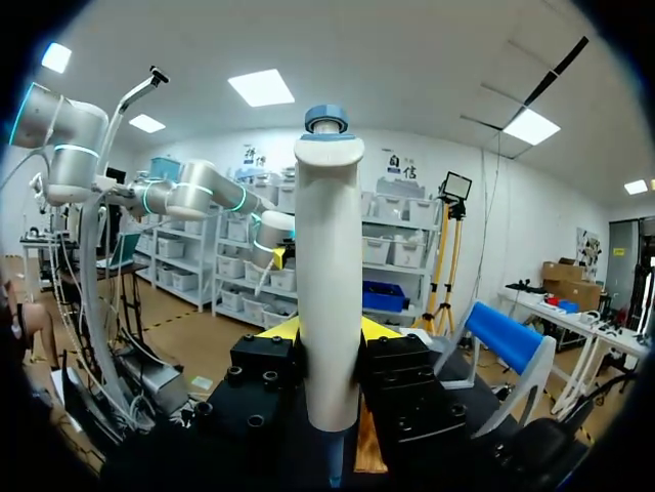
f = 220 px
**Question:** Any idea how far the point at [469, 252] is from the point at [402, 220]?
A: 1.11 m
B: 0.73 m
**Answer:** A: 1.11 m

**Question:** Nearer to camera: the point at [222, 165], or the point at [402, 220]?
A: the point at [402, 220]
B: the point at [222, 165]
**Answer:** A: the point at [402, 220]

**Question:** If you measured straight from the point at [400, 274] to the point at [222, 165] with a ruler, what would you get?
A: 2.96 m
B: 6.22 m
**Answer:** A: 2.96 m

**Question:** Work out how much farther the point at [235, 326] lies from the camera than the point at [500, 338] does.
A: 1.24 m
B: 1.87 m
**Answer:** B: 1.87 m

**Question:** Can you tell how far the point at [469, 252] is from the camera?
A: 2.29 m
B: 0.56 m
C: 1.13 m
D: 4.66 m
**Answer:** A: 2.29 m

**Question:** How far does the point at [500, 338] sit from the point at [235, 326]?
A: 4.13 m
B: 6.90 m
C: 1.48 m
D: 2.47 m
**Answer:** D: 2.47 m

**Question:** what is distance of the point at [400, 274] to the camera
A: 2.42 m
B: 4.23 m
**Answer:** A: 2.42 m

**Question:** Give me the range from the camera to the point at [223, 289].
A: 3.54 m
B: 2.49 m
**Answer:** B: 2.49 m

